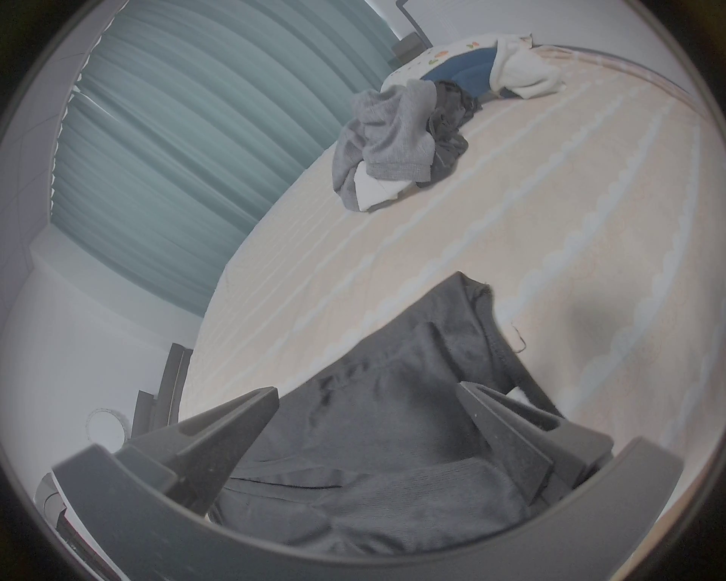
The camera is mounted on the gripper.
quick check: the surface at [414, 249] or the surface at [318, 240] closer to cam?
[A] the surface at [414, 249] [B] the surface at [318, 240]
A
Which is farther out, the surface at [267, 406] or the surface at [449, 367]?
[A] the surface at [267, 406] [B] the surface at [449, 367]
B
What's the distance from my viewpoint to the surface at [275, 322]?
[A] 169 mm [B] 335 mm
B
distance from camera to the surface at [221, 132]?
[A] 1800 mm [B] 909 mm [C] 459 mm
B
